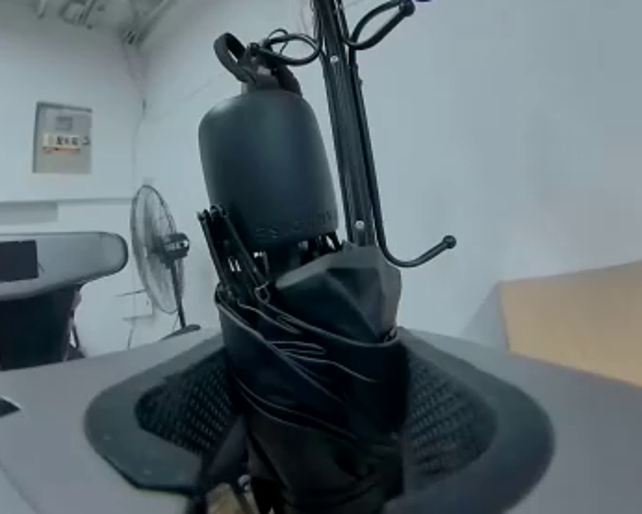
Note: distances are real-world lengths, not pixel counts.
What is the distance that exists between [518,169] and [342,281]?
1172 mm

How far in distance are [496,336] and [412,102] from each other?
3.531 ft

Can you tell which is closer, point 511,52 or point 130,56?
point 511,52

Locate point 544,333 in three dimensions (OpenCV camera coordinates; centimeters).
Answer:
(58.5, 22.9, 65.0)

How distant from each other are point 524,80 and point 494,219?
571 mm

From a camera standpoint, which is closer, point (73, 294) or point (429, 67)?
point (73, 294)

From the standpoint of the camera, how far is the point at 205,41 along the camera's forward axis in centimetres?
159.3

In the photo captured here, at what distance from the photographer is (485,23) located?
2.647 ft

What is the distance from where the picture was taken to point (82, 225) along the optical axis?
1.852 meters

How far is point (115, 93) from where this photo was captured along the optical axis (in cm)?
190.6

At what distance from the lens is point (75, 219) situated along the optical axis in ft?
5.899

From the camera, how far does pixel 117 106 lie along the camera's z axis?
194.7 centimetres

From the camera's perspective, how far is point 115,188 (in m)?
2.053

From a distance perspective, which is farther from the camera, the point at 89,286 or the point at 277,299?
the point at 89,286

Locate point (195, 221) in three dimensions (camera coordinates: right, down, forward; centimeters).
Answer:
(-92.8, -23.5, 196.7)

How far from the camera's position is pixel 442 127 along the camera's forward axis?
1.023 m

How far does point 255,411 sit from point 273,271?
0.172ft

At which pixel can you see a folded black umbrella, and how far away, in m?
(314, 351), 0.094 m
